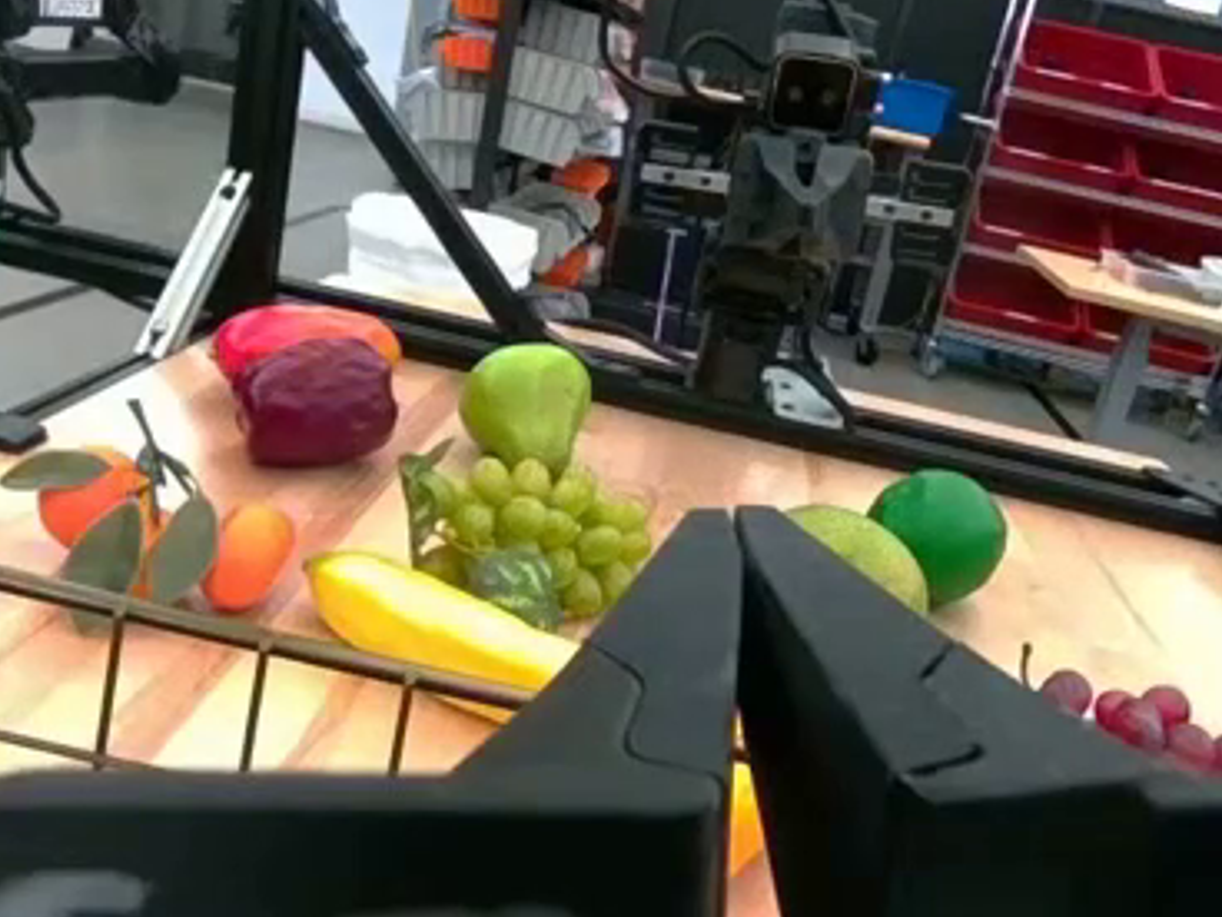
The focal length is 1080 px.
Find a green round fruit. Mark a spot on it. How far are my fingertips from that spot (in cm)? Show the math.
Where the fingertips would meet: at (726, 547), depth ≈ 10.9 cm
Green round fruit: at (938, 509), depth ≈ 54.0 cm
Forward = object depth - fingertip depth = 54.0 - 10.9 = 43.1 cm
Right of the fingertips ≈ 14.8 cm
Down from the fingertips ≈ 5.5 cm
Total distance = √(forward² + right² + down²) = √(43.1² + 14.8² + 5.5²) = 45.9 cm
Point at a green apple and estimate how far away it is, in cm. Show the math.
Pixel: (526, 390)
Edge pixels: (465, 382), (582, 421)
Span in the image = √((582 - 465)² + (421 - 382)²) = 123 px
Actual span ≈ 7.0 cm
Distance from the camera = focal length × actual span / span in the image = 1080 × 7.0 / 123 = 61.5 cm
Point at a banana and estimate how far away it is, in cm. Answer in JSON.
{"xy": [393, 609], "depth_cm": 40.5}
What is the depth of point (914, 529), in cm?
53.7
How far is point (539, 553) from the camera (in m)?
0.452
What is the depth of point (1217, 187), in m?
3.969
